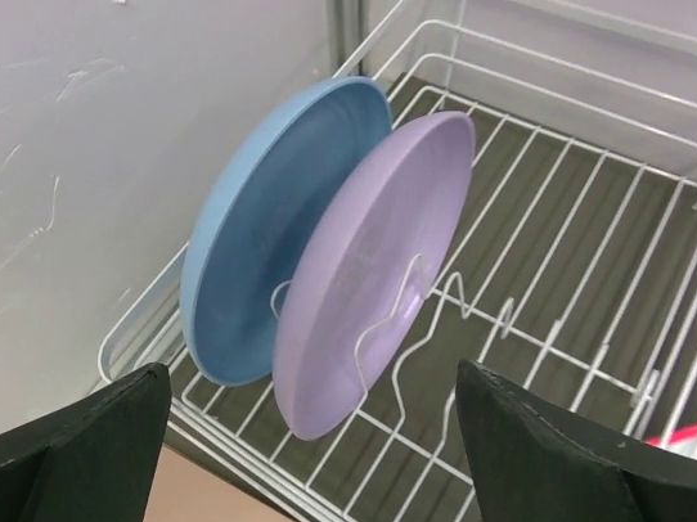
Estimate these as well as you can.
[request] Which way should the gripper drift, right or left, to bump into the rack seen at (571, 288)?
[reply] right
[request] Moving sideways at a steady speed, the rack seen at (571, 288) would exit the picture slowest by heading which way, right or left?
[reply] left
